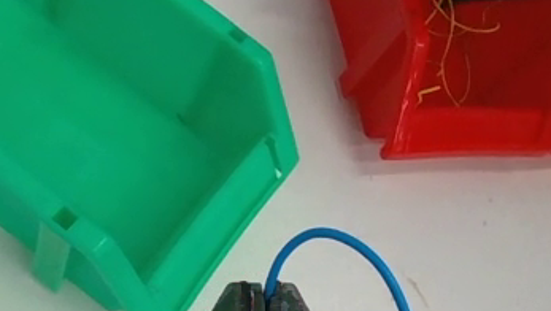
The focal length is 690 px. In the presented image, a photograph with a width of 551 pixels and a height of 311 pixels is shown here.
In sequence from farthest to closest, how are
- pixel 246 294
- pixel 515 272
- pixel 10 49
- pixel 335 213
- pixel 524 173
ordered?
pixel 524 173, pixel 515 272, pixel 335 213, pixel 10 49, pixel 246 294

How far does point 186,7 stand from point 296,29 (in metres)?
0.137

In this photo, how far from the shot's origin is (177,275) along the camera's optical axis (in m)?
0.286

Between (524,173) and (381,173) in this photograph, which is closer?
(381,173)

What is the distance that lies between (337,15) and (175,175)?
0.158 metres

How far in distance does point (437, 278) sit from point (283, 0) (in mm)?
192

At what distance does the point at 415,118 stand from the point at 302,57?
85mm

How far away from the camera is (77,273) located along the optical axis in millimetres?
291

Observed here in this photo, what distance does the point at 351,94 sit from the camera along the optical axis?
40.7cm

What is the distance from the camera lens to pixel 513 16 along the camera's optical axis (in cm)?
43.0

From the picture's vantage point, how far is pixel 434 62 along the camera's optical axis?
44.8 centimetres

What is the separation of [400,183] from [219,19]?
157 millimetres

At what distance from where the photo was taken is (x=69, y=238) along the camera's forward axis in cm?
23.8

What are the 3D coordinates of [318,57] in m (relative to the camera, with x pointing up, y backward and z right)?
(0.058, -0.423, 0.026)

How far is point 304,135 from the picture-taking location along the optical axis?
393 mm

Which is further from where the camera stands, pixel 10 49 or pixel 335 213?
pixel 335 213

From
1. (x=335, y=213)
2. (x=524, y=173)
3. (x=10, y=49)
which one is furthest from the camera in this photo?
(x=524, y=173)

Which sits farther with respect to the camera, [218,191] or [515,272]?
[515,272]

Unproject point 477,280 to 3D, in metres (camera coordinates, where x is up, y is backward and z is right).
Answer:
(-0.071, -0.390, 0.115)

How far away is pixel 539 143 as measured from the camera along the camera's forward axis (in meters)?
0.413

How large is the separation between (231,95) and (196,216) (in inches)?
2.42

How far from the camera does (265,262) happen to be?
1.140 feet

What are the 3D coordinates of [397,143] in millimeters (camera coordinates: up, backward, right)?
(6, -371, 65)
